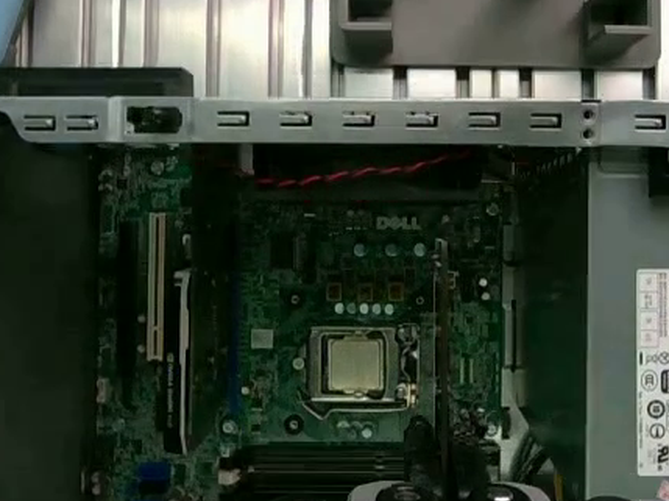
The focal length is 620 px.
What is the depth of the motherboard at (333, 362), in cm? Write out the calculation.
Real size ≈ 24.2 cm
Endpoints: (98, 355), (501, 367)
Size in the image = √((501 - 98)² + (367 - 355)²) = 403 px
Depth = focal length · real size / size in the image = 620 · 24.2 / 403 = 37.2 cm
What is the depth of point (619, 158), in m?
0.231
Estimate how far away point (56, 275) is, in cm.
32.0
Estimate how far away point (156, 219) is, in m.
0.358
